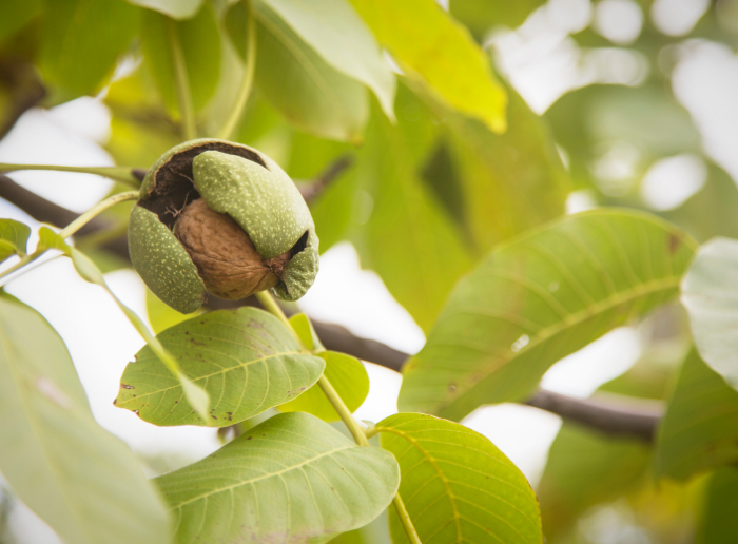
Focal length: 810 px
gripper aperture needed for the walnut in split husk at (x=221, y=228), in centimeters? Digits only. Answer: 4.7
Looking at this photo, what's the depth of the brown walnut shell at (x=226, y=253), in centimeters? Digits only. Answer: 20.3
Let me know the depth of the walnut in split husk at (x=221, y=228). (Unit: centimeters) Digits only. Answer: 20.4
